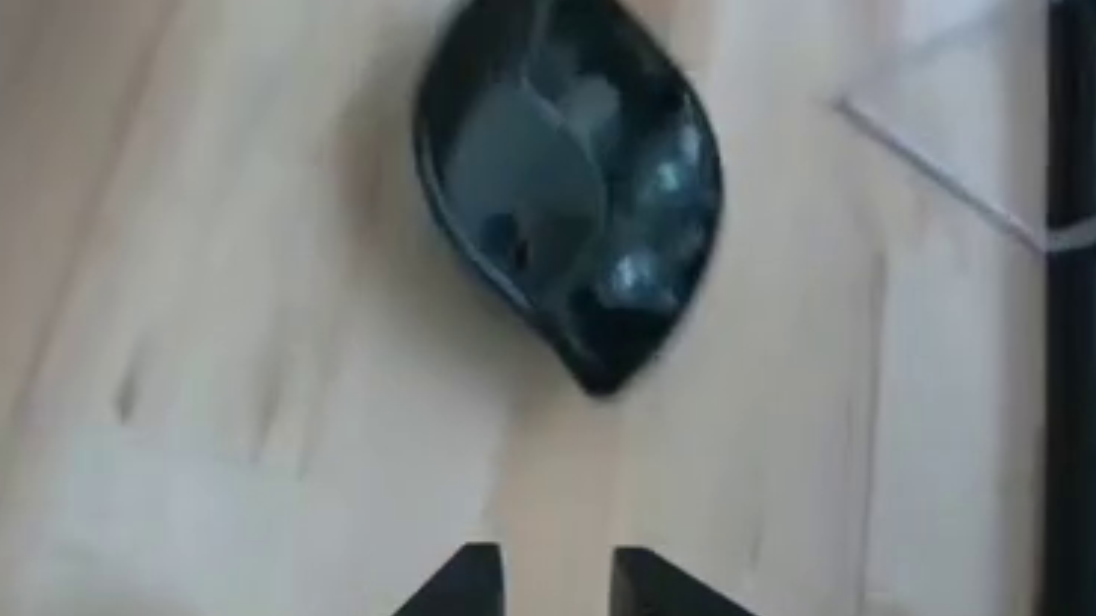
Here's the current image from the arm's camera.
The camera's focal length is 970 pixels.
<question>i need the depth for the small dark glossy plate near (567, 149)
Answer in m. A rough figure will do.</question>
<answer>0.23 m</answer>
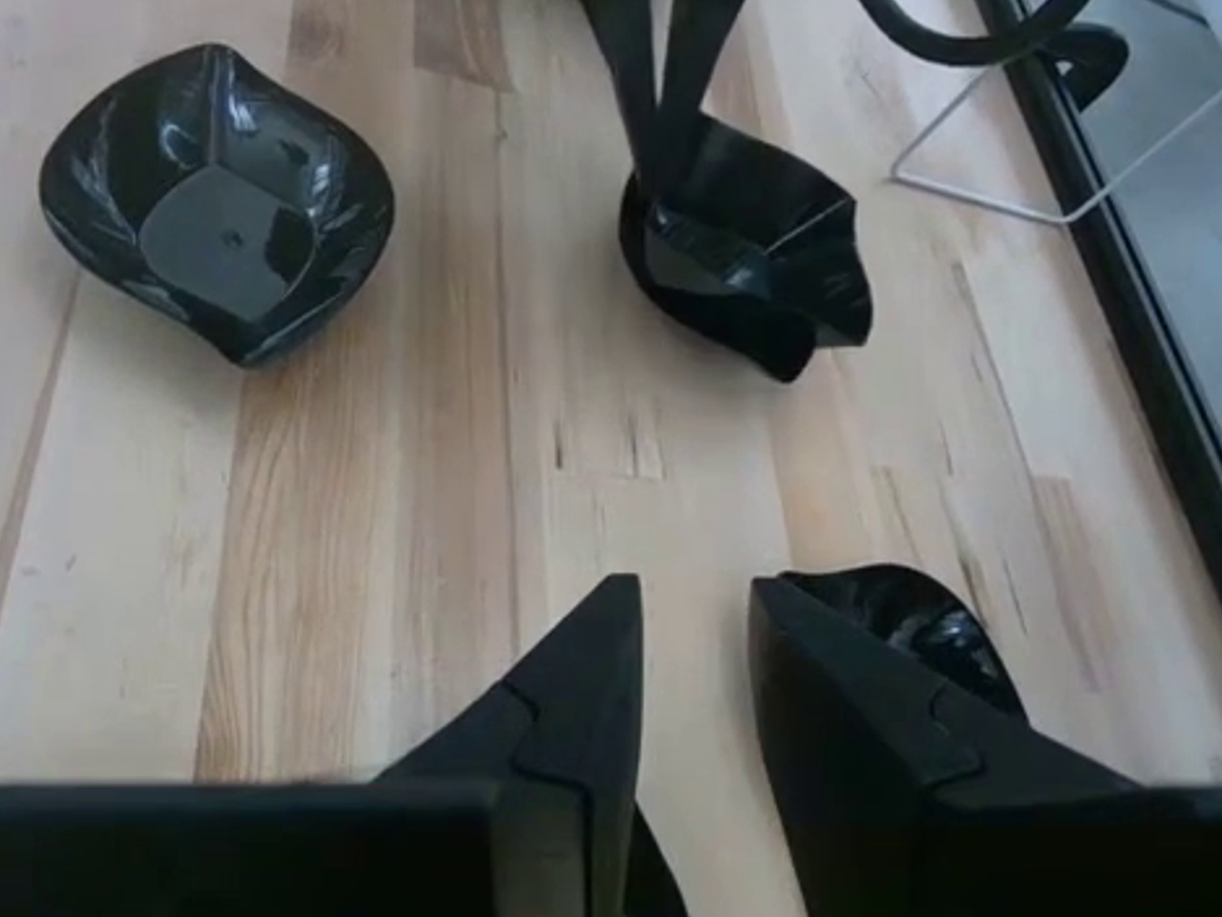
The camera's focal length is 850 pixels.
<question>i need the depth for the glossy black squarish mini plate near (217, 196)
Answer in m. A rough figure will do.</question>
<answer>0.24 m</answer>
